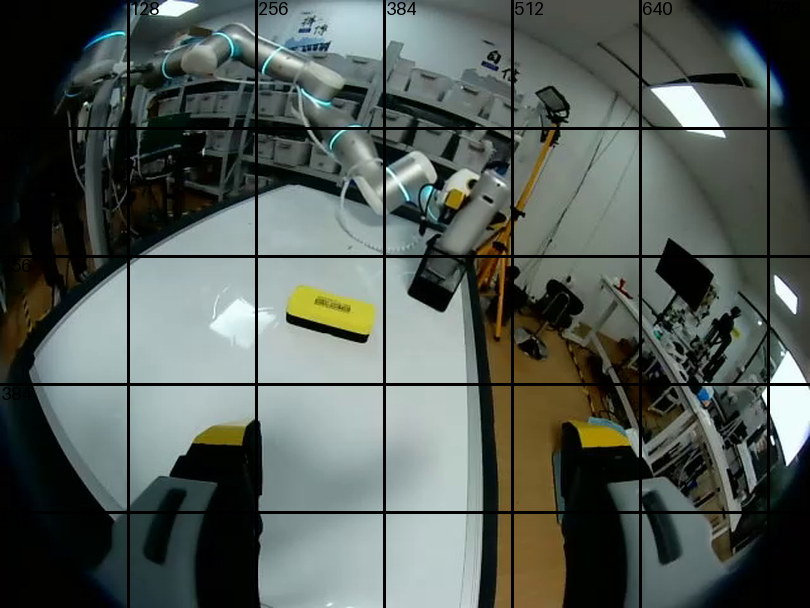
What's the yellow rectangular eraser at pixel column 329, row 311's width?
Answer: 4.8 cm.
